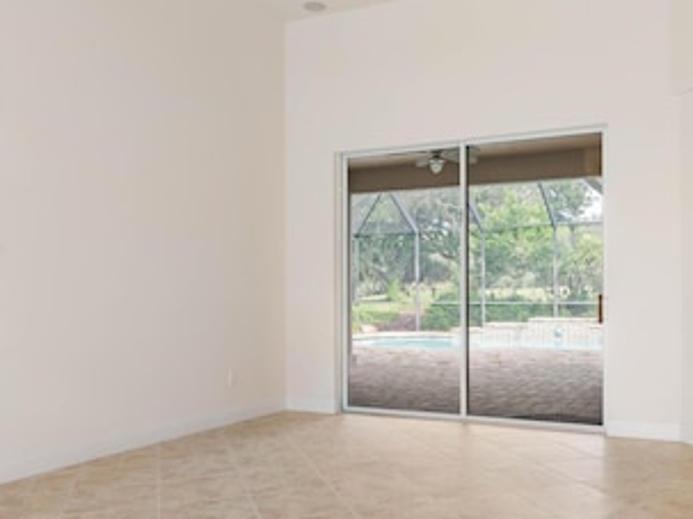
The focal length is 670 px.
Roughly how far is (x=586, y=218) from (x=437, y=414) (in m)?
2.17

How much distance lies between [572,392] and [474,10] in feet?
12.9

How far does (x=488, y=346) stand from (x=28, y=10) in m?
4.62

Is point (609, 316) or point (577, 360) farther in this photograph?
point (577, 360)

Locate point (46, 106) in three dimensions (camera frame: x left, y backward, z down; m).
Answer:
(1.84, -4.47, -0.94)

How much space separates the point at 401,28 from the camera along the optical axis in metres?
6.20

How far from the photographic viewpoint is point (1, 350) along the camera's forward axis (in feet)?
13.5

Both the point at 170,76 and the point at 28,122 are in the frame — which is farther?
the point at 170,76

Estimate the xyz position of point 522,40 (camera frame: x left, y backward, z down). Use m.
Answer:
(-1.48, -5.60, -1.80)

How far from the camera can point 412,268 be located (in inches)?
260

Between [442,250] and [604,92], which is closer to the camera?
[604,92]

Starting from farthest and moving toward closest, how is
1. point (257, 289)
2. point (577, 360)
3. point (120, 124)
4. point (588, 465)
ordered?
point (577, 360) → point (257, 289) → point (120, 124) → point (588, 465)

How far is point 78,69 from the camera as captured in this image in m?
4.70

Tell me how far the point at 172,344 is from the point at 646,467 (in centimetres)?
352

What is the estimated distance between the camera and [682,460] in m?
4.22

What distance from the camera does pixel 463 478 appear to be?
3.98 meters

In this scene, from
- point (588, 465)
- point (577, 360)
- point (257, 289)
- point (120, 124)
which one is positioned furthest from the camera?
point (577, 360)

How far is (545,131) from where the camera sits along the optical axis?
5480 mm

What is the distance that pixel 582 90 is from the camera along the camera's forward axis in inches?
210

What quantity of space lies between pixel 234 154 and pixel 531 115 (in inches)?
100

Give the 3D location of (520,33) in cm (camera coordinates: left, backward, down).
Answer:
(-147, -562, -186)

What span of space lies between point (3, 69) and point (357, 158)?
311 centimetres

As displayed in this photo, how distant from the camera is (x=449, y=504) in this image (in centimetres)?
349
